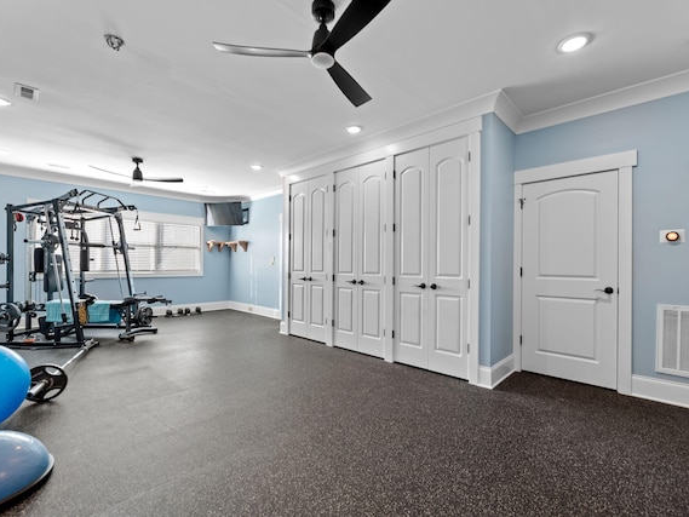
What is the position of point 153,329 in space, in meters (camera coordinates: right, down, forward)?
(-3.12, 1.16, 5.43)

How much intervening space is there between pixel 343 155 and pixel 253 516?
398 centimetres

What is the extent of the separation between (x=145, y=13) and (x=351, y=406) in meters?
3.12

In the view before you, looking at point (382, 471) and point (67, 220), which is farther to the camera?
point (67, 220)

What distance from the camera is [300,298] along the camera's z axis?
17.0 ft

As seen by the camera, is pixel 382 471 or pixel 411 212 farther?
pixel 411 212

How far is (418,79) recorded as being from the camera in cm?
281

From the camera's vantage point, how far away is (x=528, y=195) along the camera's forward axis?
139 inches

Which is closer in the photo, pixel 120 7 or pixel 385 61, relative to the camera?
pixel 120 7

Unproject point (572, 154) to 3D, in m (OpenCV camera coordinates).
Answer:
(2.29, -1.05, 3.25)

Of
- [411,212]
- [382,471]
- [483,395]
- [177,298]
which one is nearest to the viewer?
[382,471]

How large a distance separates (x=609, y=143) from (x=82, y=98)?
5.01 m

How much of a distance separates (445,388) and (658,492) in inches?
62.0

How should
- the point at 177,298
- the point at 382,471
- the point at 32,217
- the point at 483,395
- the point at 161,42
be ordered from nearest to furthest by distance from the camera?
the point at 382,471 → the point at 161,42 → the point at 483,395 → the point at 32,217 → the point at 177,298

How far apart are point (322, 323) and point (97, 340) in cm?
333

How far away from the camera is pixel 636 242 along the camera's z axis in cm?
292

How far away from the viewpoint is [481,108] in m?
3.14

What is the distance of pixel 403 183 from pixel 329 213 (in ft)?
4.20

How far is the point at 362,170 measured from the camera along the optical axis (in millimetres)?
4308

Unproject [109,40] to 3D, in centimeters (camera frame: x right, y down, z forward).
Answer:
(-162, -151, 231)

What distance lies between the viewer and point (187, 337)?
525 cm

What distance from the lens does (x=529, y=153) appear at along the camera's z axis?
11.6 ft

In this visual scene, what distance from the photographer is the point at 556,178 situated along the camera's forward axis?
3338 millimetres
